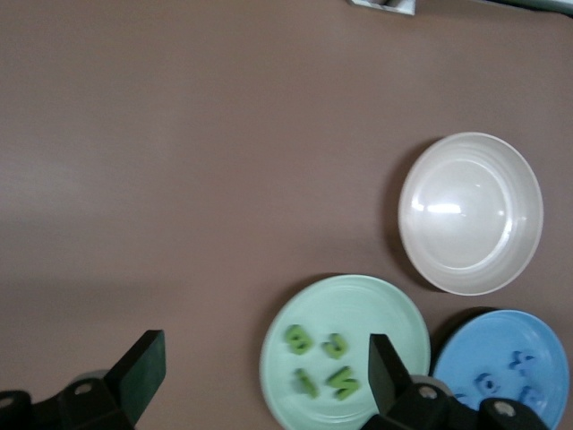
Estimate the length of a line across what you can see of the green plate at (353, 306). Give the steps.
True size ≈ 19.6 cm
Edge pixels: (270, 408), (407, 297)
Apparent size = √((407 - 270)² + (408 - 297)²) = 176 px
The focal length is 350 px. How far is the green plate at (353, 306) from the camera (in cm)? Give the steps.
Depth = focal length · true size / apparent size = 350 · 19.6 / 176 = 39.0 cm
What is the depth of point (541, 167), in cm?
46.3
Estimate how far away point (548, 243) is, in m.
0.468
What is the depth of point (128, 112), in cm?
36.3
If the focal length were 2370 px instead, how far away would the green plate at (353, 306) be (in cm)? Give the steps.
Depth = focal length · true size / apparent size = 2370 · 19.6 / 176 = 263.9 cm
